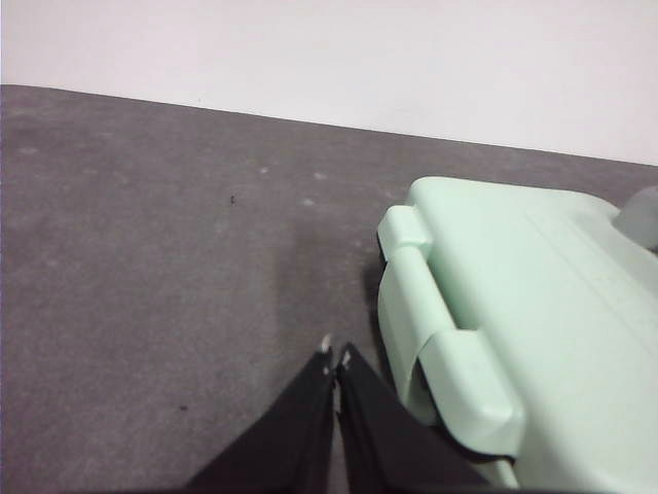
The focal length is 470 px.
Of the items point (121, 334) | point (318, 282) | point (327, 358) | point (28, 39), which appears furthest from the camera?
point (28, 39)

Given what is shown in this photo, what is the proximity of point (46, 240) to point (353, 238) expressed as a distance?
0.24 metres

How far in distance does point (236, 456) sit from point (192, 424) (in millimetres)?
185

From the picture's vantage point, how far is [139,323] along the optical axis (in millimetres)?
292

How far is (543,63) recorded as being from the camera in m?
0.68

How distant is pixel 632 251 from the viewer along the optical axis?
0.949 ft

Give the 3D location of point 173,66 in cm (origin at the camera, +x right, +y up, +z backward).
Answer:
(-22.0, 24.4, -63.3)

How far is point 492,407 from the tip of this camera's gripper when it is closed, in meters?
0.08

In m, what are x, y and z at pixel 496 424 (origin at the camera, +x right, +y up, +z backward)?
(0.059, -0.066, -0.174)

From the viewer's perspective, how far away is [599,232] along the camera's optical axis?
12.06 inches

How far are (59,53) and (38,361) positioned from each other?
1.682ft

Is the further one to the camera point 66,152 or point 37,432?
point 66,152

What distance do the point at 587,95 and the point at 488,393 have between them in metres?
0.69

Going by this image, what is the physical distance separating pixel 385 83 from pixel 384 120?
5.5cm

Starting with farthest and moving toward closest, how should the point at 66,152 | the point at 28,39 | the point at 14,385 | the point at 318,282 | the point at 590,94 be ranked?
the point at 590,94
the point at 28,39
the point at 66,152
the point at 318,282
the point at 14,385

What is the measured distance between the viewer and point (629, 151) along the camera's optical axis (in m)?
0.78

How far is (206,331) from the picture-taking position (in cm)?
29.6

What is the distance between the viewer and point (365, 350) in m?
0.30

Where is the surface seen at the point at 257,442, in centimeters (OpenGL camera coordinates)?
(-1.3, -3.2, -7.7)

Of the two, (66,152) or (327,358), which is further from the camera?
(66,152)

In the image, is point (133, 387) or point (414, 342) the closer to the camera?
point (414, 342)

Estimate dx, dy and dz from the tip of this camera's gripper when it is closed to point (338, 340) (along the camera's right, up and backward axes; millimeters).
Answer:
(0, -32, -185)

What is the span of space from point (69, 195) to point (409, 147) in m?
0.43

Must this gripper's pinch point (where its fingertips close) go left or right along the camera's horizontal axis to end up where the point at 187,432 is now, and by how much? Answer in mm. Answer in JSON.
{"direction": "left", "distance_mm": 76}

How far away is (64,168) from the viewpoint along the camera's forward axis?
0.45 meters

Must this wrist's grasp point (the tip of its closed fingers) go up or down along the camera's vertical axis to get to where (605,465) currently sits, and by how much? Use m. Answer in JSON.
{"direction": "down", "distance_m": 0.041}

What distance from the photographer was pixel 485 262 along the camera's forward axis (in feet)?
0.83
